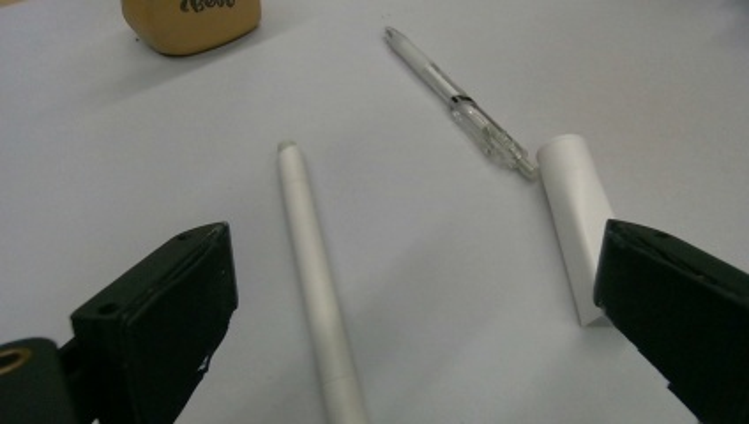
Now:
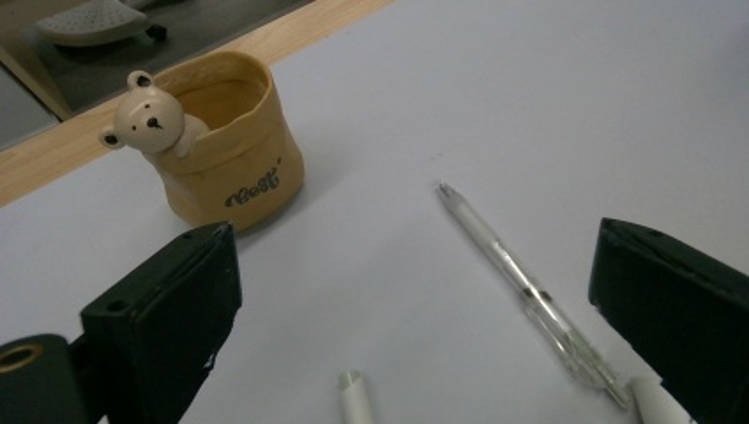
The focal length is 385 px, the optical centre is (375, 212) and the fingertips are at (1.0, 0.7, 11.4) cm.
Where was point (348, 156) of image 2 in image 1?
[304, 10]
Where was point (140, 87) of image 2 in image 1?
out of view
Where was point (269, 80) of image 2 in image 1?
out of view
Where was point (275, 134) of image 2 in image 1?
out of view
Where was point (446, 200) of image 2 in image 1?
[390, 41]
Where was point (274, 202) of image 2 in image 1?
[229, 26]
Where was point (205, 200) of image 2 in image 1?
out of view
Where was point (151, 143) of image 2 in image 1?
out of view
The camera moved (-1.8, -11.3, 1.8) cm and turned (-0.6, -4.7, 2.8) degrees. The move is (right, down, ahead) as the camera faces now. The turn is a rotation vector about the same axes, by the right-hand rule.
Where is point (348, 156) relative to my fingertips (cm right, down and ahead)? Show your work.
Same point in image 1: (304, 10)
Lens distortion: small
Corrected for the turn = (304, 10) rotated by (0.6, 4.7, -2.8) degrees = (326, 10)
Shift in y = 10 - 156 = -146 px
Pixels from centre = 10 - 212 = -202 px
Depth = (focal length * move down - pixels from centre * move ahead) / shift = (385 * (-11.3) - (-202) * 1.8) / (-146) = (-4350.5 - (-363.6)) / (-146) = -3986.9 / (-146) = 27.3 cm
Right of the camera = (x - centre x) * depth / focal length = (348 - 375) * 27.3 / 385 = -1.9 cm
Down from the camera = (y - centre y) * depth / focal length = (156 - 212) * 27.3 / 385 = -4.0 cm
From the fingertips = (right, down, depth) - fingertips = (-1.9, -4.0, 27.3) - (1.0, 0.7, 11.4) = (-2.9, -4.7, 15.9) cm
Would closing now pinch that exact spot? no
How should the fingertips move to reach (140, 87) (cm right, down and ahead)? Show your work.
Same point in image 1: out of view, so can't triangulate
Depth by eye ≈ 16.1 cm
Right of the camera = (x - centre x) * depth / focal length = (140 - 375) * 16.1 / 385 = -9.8 cm
Down from the camera = (y - centre y) * depth / focal length = (87 - 212) * 16.1 / 385 = -5.2 cm
From the fingertips = (right, down, depth) - fingertips = (-9.8, -5.2, 16.1) - (1.0, 0.7, 11.4) = (-10.8, -5.9, 4.7) cm
Would closing now pinch that exact spot? no
